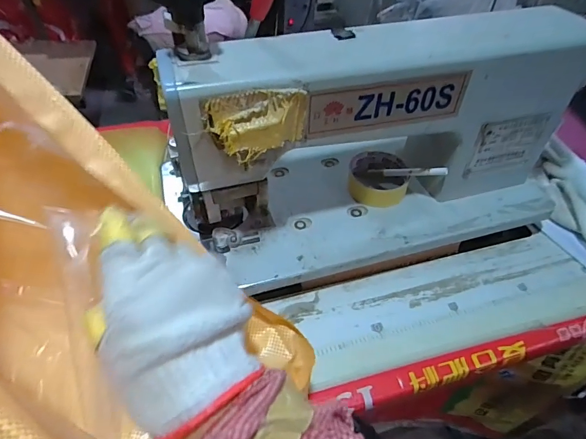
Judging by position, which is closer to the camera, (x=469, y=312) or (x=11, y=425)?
(x=11, y=425)

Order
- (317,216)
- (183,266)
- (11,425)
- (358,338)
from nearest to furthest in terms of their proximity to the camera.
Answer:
(11,425), (183,266), (358,338), (317,216)

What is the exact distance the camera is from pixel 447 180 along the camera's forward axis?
0.486m

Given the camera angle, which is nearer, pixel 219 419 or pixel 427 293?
pixel 219 419

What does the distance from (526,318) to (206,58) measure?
1.465 feet

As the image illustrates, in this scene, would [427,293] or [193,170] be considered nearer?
[193,170]

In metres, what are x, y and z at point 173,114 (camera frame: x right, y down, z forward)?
(-0.098, -0.086, 0.318)

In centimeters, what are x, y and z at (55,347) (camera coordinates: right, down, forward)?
(-18.1, 9.8, 29.8)

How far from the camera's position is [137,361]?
21.0 centimetres

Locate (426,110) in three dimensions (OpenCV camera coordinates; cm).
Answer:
(13.5, -11.2, 39.1)

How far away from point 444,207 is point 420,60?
0.715 ft

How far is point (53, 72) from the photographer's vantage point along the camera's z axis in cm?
157.6

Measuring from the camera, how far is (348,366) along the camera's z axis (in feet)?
1.361

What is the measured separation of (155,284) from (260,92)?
0.184 meters

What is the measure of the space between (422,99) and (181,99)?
231 mm

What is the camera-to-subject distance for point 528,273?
1.642 ft

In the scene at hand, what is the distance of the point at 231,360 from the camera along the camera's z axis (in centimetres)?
23.3

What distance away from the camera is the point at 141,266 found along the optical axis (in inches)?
9.10

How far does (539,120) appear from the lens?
45.2cm

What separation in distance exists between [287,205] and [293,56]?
20.0 cm

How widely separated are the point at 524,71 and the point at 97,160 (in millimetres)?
399

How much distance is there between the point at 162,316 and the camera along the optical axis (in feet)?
0.708

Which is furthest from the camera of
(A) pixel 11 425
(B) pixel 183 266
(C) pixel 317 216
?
(C) pixel 317 216
